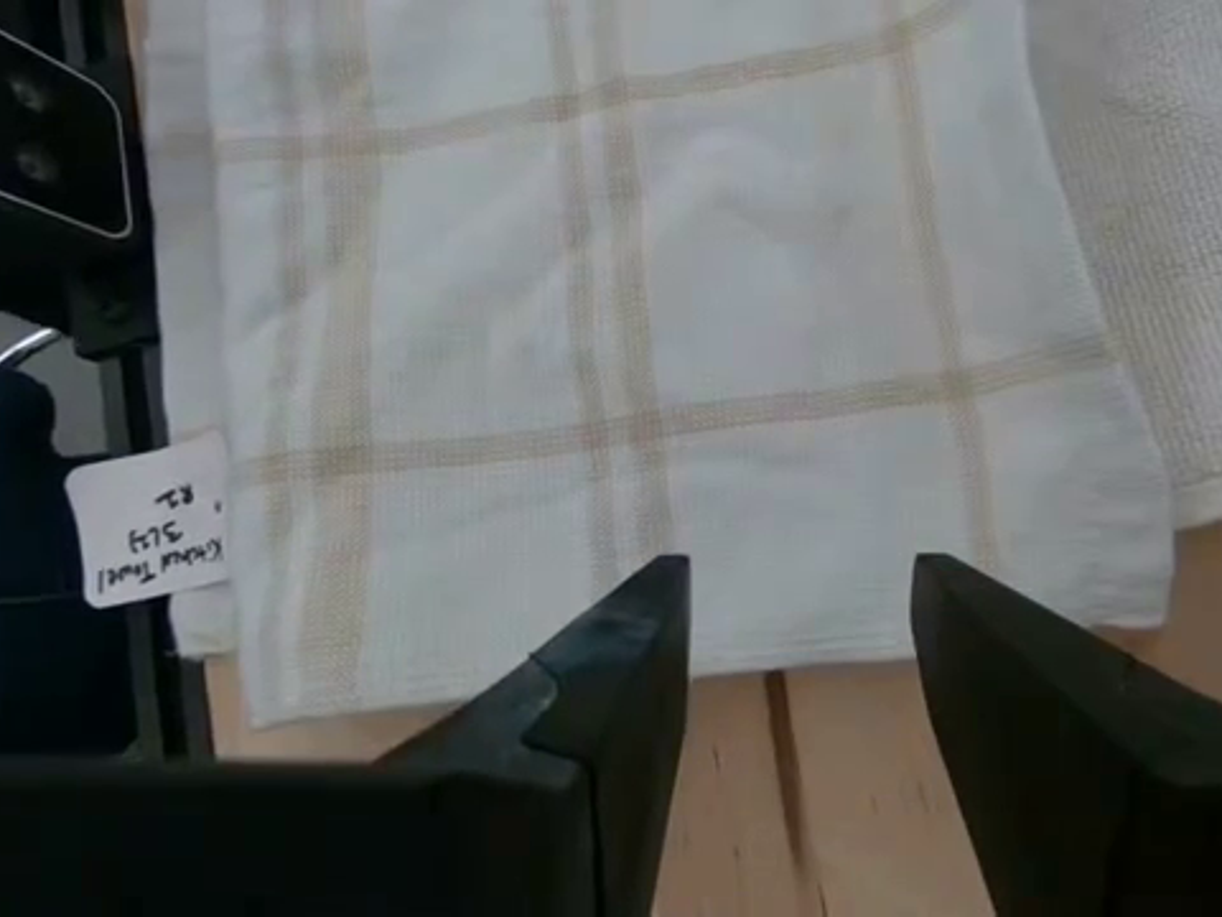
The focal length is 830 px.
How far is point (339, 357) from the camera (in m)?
0.202
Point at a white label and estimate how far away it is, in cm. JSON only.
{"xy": [148, 520], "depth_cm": 20.3}
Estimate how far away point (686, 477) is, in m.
0.185
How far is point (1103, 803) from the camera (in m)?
0.063
